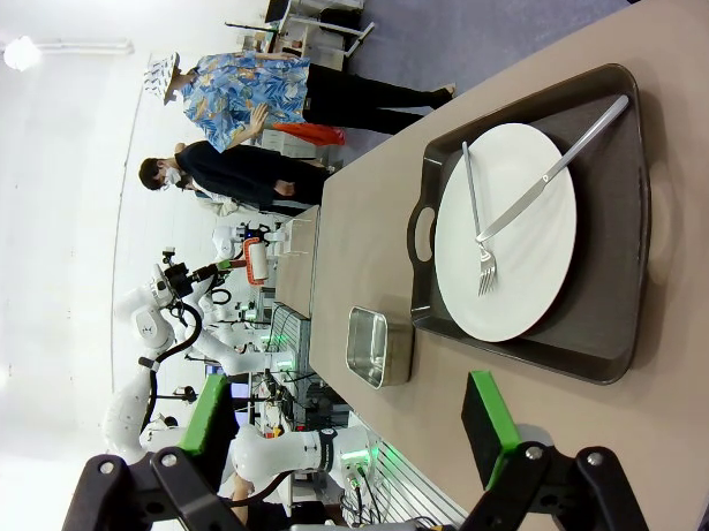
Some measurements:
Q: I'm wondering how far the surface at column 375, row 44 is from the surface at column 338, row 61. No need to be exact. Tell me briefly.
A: Close to 49 cm.
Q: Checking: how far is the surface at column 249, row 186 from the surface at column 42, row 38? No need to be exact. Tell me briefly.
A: About 416 cm.
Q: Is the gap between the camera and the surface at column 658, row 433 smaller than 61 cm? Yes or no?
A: yes
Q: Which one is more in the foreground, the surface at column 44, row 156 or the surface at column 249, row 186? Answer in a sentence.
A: The surface at column 249, row 186 is nearer.
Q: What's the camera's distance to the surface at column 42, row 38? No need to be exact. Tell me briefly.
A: Estimated at 347 cm.
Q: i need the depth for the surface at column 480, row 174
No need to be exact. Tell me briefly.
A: Close to 52 cm.
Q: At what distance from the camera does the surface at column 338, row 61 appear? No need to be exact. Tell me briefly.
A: 375 cm.
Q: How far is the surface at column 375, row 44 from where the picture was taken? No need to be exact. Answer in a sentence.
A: It's about 340 cm away.
